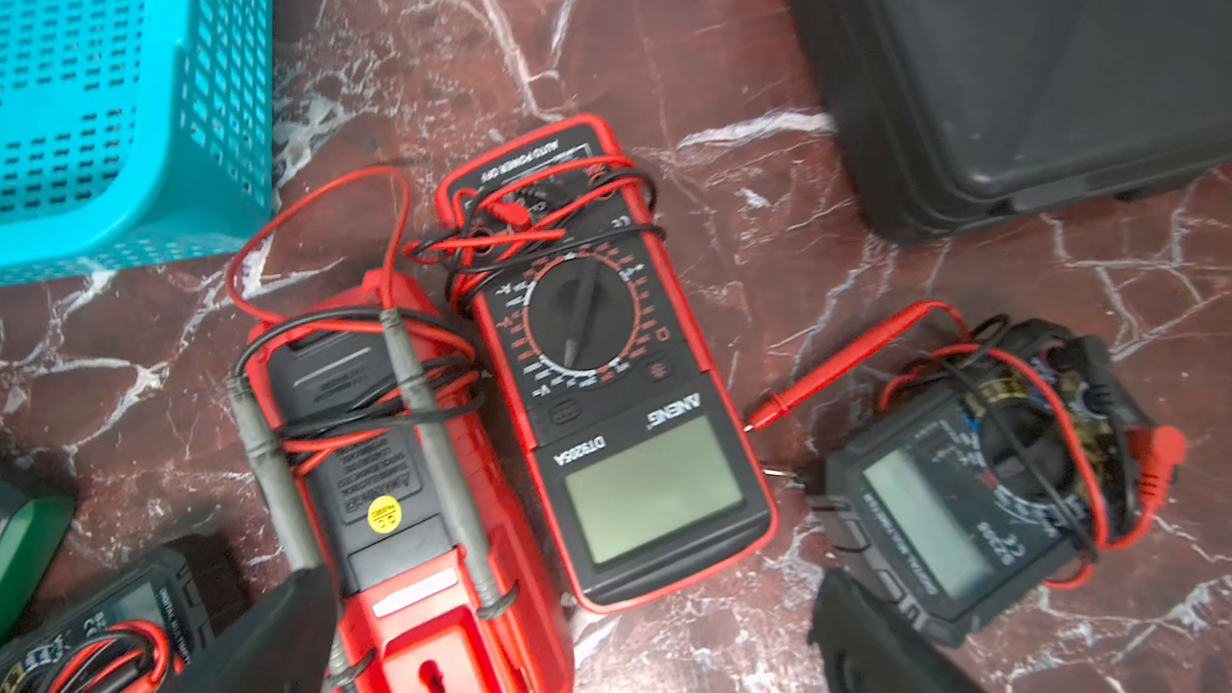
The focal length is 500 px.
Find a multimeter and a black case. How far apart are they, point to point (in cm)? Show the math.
Multimeter: at (654, 492), depth ≈ 19.5 cm
Black case: at (1043, 24), depth ≈ 18.1 cm
Gap in the image plane ≈ 21.5 cm
Depth gap = 19.5 - 18.1 = 1.4 cm
Straight-line distance = √(gap in the image plane² + depth gap²) = √(21.5² + 1.4²) = 21.5 cm
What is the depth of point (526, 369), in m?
0.21
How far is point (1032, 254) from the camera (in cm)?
23.0
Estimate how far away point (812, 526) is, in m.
0.22
